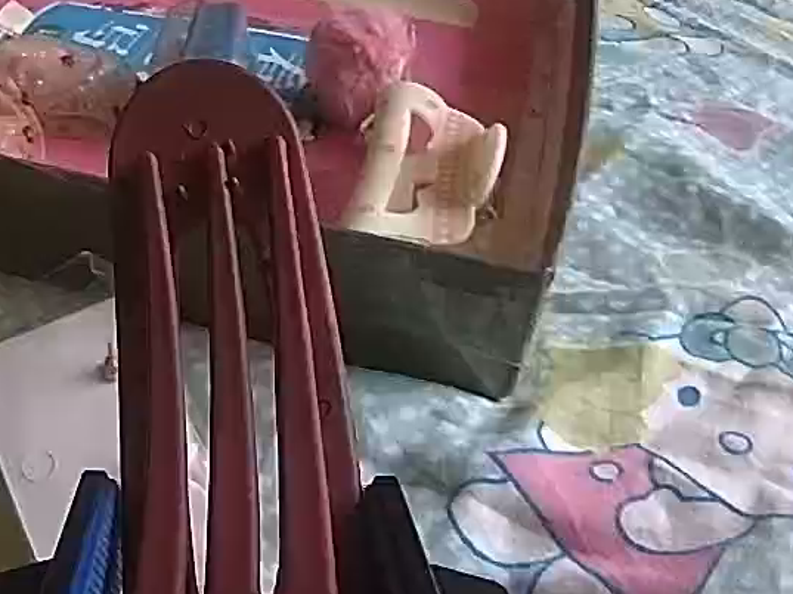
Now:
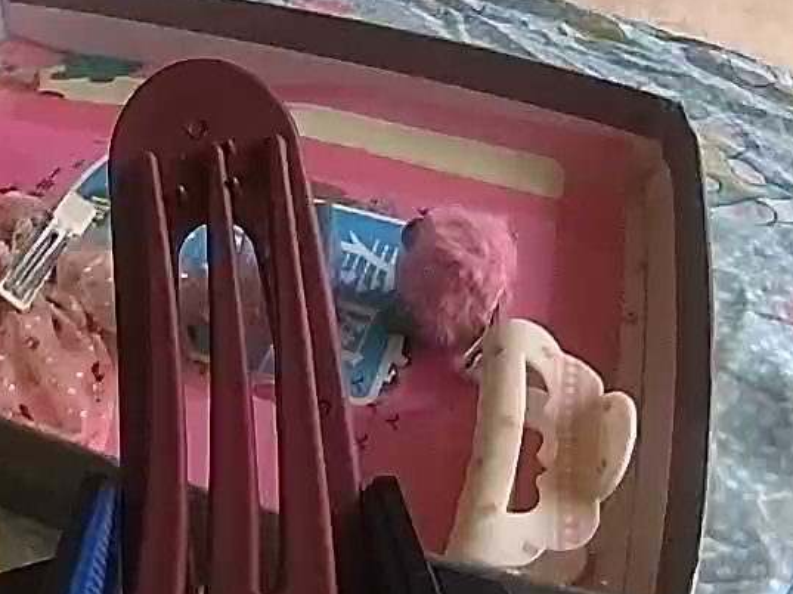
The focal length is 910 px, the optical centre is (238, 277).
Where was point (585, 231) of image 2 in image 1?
[494, 50]
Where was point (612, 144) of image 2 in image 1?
out of view
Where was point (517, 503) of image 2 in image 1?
[395, 206]
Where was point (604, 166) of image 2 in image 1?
out of view
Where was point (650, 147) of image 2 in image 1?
out of view
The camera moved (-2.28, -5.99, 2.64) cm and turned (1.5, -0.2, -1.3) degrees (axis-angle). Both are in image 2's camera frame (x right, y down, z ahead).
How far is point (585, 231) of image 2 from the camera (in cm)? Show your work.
In image 1: (494, 50)
Lens distortion: too large to triangulate
Estimated depth: about 30.9 cm
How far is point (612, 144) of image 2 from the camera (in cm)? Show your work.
In image 1: out of view, so can't triangulate
Estimated depth: about 32.8 cm
